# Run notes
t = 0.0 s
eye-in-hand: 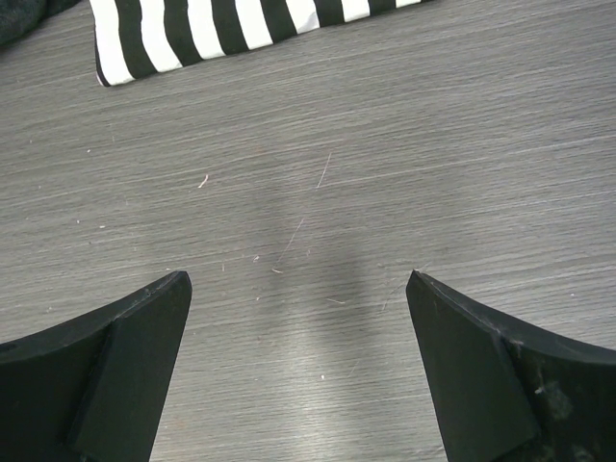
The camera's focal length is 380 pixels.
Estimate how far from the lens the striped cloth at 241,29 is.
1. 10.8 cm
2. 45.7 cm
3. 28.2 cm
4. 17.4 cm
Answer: 3
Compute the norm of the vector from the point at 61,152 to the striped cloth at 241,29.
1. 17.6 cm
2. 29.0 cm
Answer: 1
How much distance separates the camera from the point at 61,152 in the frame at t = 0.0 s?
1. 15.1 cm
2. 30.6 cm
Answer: 2
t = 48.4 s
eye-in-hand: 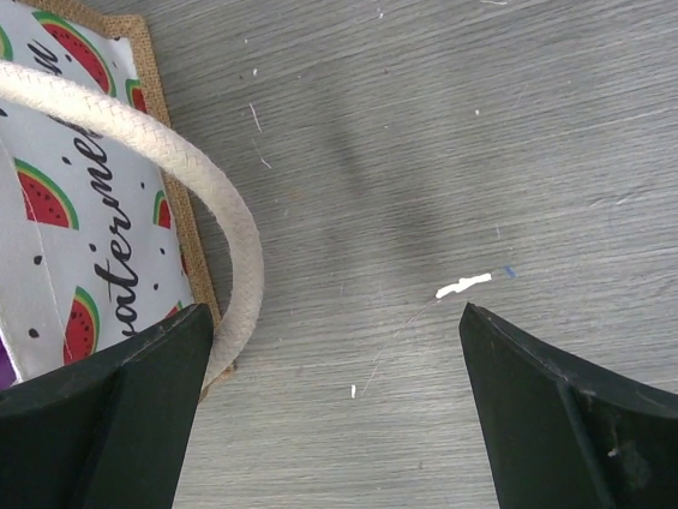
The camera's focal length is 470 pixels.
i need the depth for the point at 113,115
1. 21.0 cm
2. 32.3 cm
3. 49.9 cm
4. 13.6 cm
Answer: 4
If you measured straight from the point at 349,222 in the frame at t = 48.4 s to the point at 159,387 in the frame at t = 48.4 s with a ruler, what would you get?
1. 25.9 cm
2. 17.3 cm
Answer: 2
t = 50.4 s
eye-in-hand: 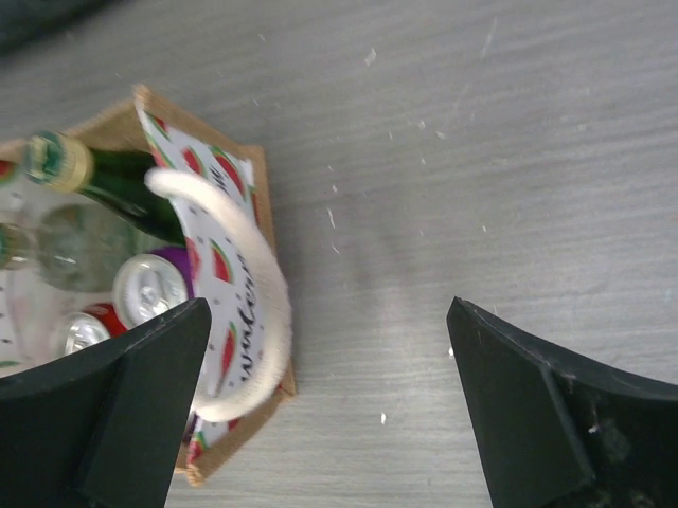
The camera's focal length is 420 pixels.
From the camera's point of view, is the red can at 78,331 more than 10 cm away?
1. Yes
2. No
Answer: 1
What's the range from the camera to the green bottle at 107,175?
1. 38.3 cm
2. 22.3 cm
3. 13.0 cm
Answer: 2
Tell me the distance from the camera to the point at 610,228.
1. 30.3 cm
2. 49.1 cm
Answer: 1
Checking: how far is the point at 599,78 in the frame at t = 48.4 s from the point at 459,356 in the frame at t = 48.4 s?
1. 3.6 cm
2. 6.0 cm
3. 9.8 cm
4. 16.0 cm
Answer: 4
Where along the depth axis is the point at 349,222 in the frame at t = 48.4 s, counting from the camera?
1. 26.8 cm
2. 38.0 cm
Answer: 1
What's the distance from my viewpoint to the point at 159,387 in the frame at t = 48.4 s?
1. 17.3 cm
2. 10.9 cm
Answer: 2
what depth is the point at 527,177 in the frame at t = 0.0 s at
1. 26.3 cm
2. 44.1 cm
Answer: 1
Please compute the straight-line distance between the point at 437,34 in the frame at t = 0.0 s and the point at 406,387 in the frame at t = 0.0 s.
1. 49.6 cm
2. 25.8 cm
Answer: 2
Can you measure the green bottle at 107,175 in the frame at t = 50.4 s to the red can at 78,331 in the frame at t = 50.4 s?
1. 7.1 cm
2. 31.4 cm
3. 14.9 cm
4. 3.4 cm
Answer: 3
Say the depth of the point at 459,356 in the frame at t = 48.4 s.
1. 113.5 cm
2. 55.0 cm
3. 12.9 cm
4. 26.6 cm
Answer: 4
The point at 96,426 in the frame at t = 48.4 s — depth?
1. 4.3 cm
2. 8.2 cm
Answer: 2
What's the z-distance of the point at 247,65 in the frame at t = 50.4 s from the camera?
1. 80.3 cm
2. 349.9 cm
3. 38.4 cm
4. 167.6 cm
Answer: 3
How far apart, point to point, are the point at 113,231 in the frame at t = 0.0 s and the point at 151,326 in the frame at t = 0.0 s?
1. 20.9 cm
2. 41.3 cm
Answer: 1
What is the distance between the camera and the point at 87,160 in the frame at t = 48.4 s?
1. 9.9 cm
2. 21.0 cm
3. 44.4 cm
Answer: 2
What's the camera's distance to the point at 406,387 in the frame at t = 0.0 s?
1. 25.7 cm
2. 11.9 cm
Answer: 1
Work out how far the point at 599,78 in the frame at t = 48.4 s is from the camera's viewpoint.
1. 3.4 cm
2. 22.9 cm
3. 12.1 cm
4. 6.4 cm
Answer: 2
